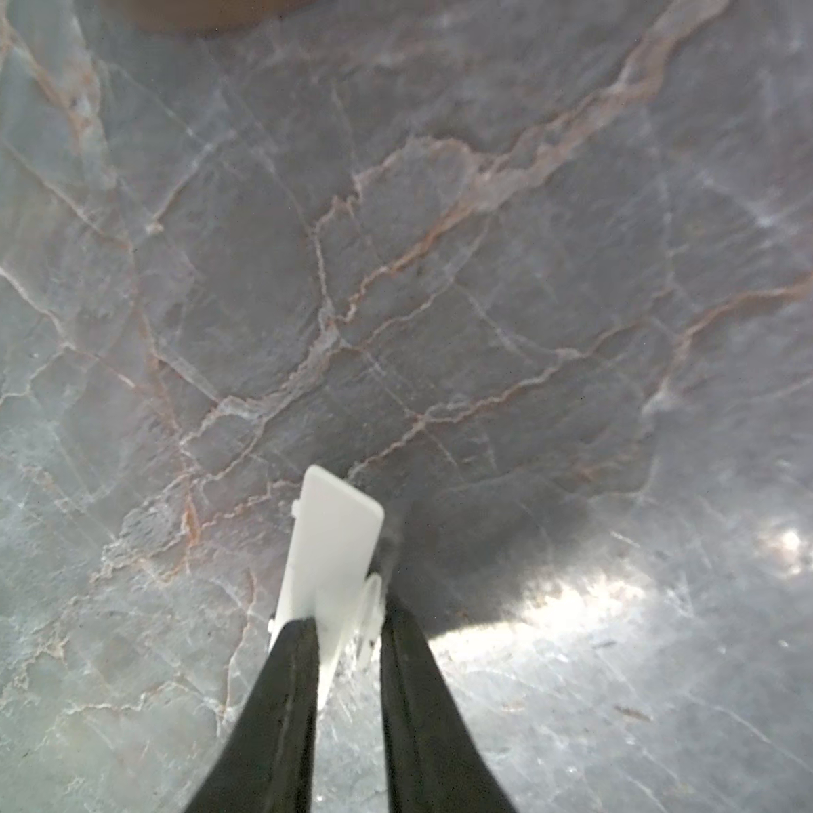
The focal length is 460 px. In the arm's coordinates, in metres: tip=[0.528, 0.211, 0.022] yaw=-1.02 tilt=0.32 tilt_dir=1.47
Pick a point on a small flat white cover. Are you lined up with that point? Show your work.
Small flat white cover: at (332, 541)
Spot straight below the gripper: (358, 636)
Gap right in the picture: about -0.005 m
Gap up in the picture: about 0.022 m
Picture right, in the arm's axes = (cos(yaw), sin(yaw)) = (cos(-1.02), sin(-1.02)) = (0.523, -0.852)
Picture up, in the arm's axes = (-sin(yaw), cos(yaw)) = (0.852, 0.523)
Move = gap right * picture right + gap up * picture up = -0.005 * (0.523, -0.852) + 0.022 * (0.852, 0.523) = (0.016, 0.016) m
Goal = tip + move = (0.528, 0.211) + (0.016, 0.016) = (0.544, 0.227) m
Length of the move = sqrt(0.016^2 + 0.016^2) = 0.023 m
Lined up (within 0.02 m)? 0.023 >= 0.02, so no
